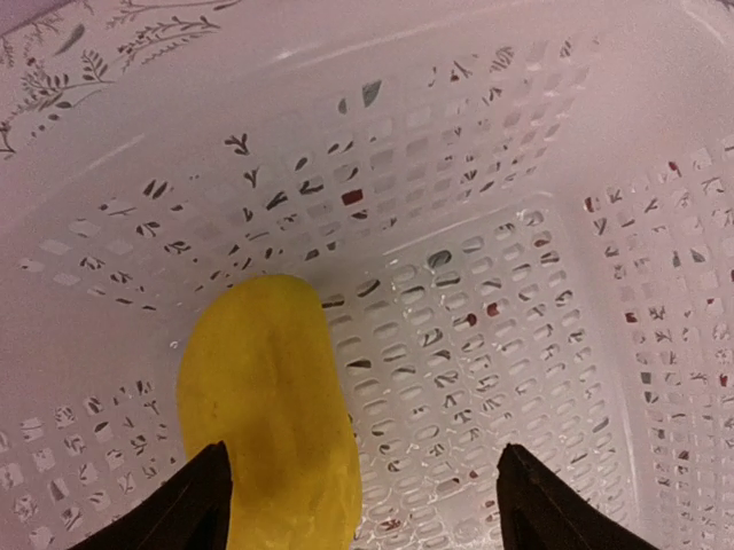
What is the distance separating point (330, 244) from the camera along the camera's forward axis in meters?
0.141

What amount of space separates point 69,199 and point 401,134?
83 mm

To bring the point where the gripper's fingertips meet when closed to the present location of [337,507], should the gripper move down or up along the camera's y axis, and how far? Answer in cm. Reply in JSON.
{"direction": "down", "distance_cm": 2.7}

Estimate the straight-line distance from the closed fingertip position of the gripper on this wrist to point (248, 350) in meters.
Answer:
0.055

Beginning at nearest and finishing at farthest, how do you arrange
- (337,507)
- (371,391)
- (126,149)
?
1. (126,149)
2. (337,507)
3. (371,391)

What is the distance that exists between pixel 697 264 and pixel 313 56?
0.735 feet

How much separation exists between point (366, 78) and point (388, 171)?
3.8 centimetres

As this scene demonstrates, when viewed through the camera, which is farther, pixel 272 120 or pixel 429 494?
pixel 429 494

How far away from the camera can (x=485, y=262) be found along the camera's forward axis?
0.164 meters

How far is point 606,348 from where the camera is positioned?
0.162 m

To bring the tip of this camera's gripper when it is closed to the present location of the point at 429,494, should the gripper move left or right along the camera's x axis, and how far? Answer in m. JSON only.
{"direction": "right", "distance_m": 0.030}

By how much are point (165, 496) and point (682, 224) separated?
251 millimetres

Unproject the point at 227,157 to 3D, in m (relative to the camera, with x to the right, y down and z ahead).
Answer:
(-0.030, -0.025, 0.082)

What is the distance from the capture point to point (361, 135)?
3.62 inches

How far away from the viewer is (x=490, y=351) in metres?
0.161

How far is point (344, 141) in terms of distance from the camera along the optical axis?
3.61 inches

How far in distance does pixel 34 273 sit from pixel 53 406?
0.433 ft

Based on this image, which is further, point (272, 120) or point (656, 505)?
point (656, 505)

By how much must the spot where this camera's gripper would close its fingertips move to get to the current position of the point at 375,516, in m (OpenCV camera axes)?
(0.005, 0.062, 0.063)

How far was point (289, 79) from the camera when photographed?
0.069m

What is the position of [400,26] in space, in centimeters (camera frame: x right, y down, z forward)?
(0.7, -4.7, 6.6)

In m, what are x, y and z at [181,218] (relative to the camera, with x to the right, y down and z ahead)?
(-0.047, -0.013, 0.094)

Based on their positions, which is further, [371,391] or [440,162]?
[371,391]

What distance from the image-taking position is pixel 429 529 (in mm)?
156

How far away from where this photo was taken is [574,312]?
16.3 cm

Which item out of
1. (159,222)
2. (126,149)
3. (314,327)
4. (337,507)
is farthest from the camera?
(314,327)

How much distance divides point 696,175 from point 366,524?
0.858ft
